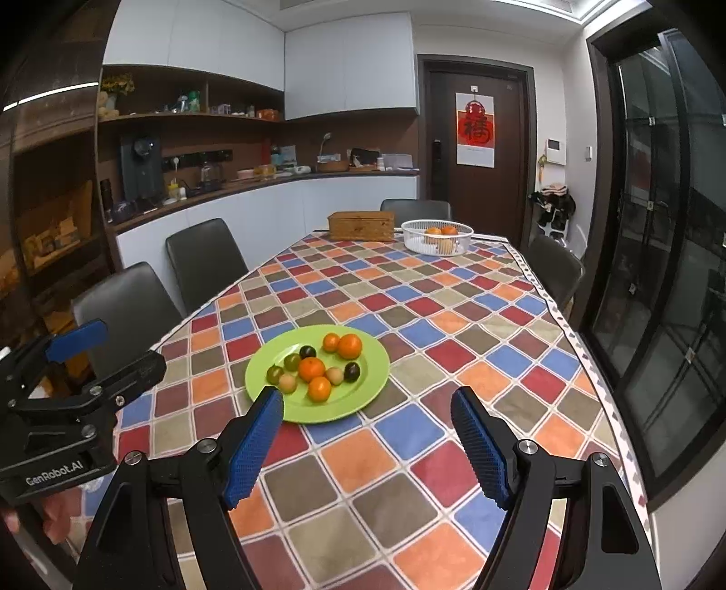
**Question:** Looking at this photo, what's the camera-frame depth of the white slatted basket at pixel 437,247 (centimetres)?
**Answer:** 86.8

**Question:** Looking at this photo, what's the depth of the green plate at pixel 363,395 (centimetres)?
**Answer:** 36.3

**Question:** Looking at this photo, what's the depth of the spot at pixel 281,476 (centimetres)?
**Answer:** 27.0

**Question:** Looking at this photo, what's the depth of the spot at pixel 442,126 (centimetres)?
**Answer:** 193.7

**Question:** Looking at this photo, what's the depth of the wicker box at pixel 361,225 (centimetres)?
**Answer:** 103.8

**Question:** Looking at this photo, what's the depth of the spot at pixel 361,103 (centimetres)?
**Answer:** 159.4

